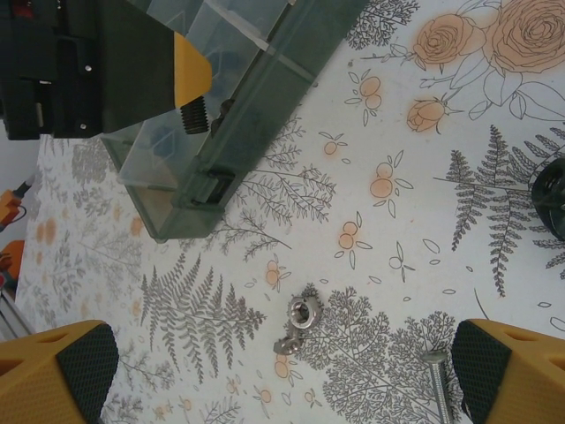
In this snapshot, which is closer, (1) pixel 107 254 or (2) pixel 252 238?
(2) pixel 252 238

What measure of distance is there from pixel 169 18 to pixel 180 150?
10.2 cm

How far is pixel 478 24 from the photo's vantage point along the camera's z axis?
0.170 m

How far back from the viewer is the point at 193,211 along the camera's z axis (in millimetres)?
242

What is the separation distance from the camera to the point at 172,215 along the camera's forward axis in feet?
0.762

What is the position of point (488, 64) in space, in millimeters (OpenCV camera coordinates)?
(99, -71, 166)

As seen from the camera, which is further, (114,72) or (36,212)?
(36,212)

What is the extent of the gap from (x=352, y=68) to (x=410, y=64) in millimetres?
35

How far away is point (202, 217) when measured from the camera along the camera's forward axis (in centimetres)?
25.3

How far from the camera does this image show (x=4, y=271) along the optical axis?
616 mm

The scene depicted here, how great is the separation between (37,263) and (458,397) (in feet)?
1.894

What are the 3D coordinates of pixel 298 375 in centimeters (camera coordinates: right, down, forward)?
(1.0, 10.4, 21.8)

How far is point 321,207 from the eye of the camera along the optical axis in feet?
0.716

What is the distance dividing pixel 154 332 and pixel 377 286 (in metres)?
0.224

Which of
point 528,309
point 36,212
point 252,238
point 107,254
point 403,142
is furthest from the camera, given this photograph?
point 36,212

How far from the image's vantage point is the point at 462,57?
0.174 m

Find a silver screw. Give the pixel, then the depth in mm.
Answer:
(437, 384), 164 mm

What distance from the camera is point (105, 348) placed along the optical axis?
9.0 cm
